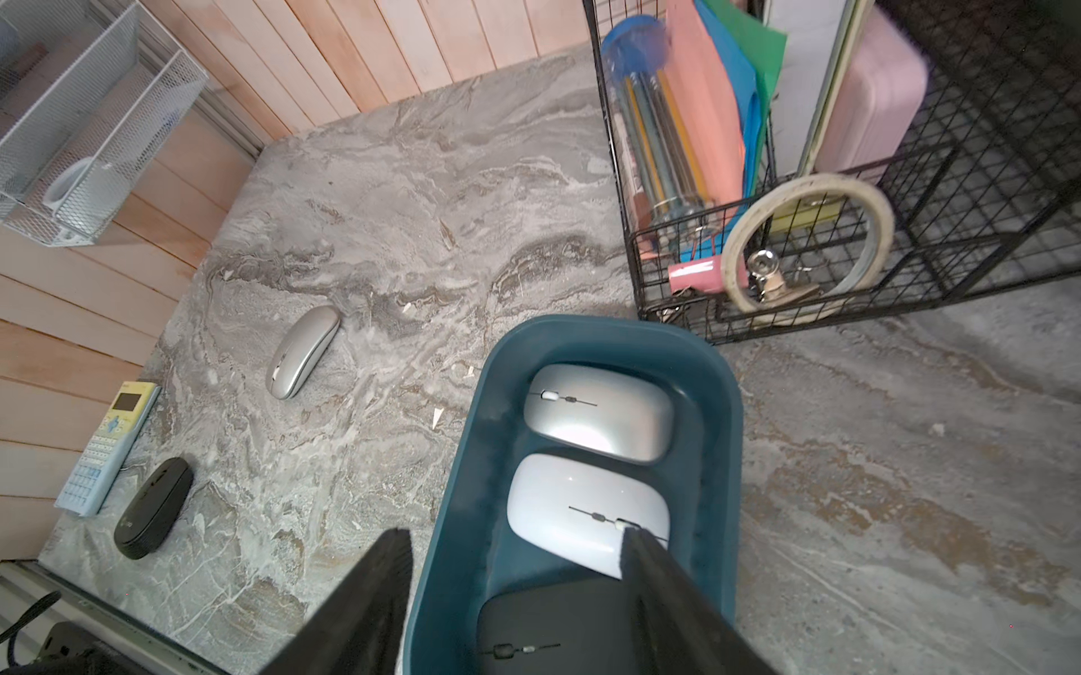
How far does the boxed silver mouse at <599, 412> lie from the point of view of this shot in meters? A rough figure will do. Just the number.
0.27
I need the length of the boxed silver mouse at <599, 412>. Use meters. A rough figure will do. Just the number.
0.11
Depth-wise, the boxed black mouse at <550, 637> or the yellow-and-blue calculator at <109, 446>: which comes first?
boxed black mouse
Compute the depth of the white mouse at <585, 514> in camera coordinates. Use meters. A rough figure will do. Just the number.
0.25
